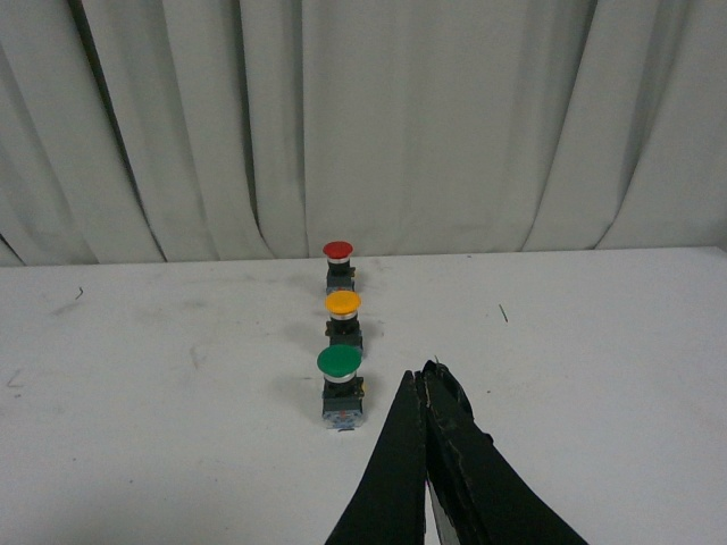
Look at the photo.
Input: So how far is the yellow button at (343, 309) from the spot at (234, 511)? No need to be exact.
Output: 0.20 m
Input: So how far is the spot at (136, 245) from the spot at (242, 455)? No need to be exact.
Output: 0.44 m
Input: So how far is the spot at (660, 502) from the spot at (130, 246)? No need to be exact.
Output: 0.73 m
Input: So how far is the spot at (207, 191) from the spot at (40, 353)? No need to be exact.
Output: 0.29 m
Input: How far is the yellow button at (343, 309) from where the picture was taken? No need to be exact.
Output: 0.46 m
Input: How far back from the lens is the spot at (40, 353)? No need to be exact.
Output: 0.54 m
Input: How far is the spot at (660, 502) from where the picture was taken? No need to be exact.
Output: 0.35 m
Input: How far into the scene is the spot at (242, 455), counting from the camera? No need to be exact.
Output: 0.40 m
